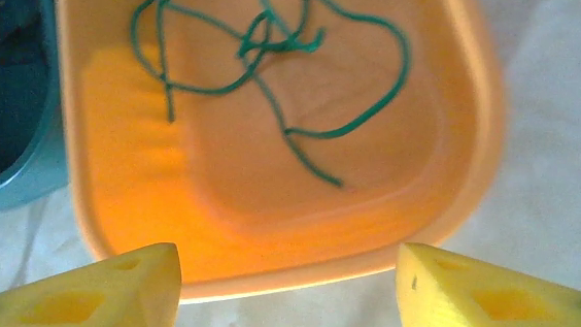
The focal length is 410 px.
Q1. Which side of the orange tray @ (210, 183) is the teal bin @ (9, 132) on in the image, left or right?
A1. left

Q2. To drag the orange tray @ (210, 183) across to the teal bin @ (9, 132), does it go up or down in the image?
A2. up

